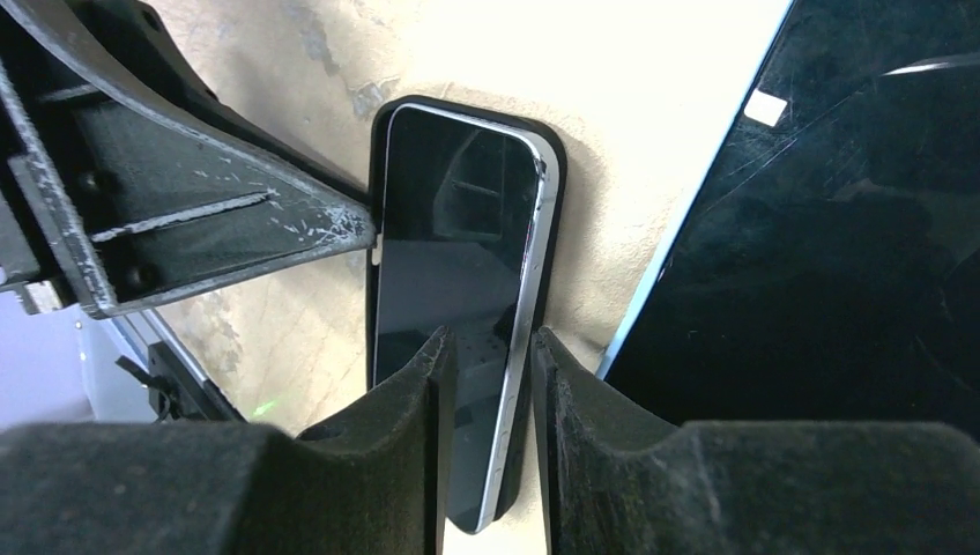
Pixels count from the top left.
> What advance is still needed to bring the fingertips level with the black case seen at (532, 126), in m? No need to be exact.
I'd say 0.04 metres.
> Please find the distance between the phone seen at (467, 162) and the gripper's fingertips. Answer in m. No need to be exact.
0.05 metres.
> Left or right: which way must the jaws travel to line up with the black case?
That's right.
